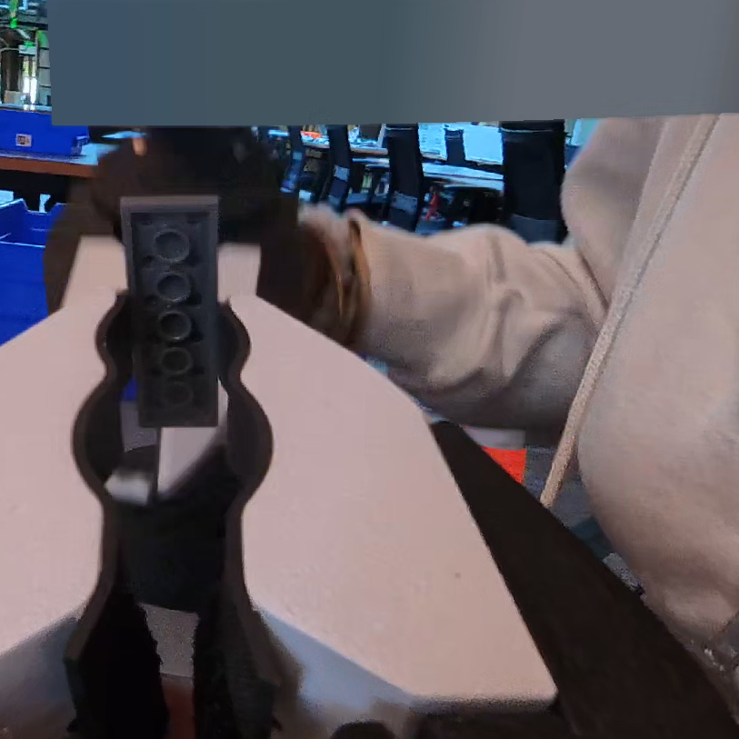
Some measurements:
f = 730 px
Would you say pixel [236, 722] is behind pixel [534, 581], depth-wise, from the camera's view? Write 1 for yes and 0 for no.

1

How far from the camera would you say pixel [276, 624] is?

I'd say 70 mm.

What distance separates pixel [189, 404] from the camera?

Around 132 mm.

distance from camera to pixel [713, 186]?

Its depth is about 268 mm.

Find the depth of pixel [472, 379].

Its depth is about 384 mm.

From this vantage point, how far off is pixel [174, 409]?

132 mm from the camera.

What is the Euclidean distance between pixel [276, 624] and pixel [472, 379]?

About 319 mm, straight-line.

